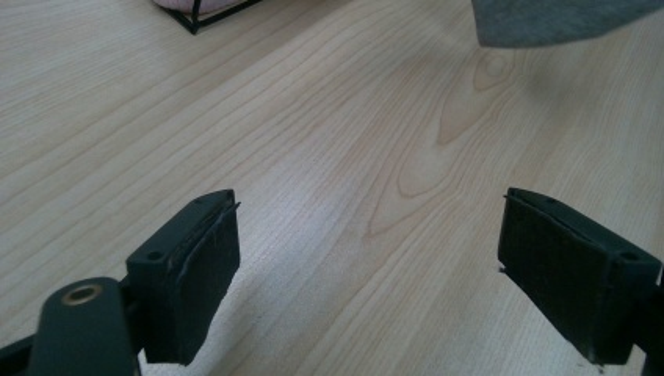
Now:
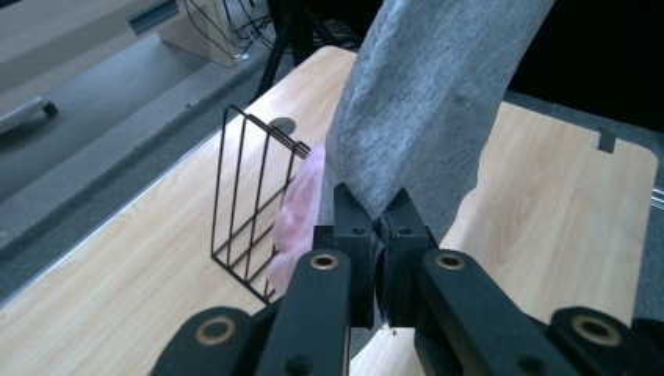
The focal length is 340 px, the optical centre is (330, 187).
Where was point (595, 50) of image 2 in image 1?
out of view
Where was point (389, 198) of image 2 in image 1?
moved
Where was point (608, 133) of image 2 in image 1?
out of view
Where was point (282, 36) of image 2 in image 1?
out of view
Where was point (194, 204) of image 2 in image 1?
out of view
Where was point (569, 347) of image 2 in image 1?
on the gripper
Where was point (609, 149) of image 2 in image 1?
out of view
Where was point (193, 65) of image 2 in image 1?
out of view
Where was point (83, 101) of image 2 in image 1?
out of view
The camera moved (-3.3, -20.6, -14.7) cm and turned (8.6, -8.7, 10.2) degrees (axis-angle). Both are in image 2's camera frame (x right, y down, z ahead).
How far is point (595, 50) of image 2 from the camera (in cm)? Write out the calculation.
Match in image 1: out of view, so can't triangulate
Depth ≈ 109.9 cm
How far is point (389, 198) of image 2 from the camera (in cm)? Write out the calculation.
Match in image 1: it moved, so can't triangulate
Depth ≈ 9.6 cm
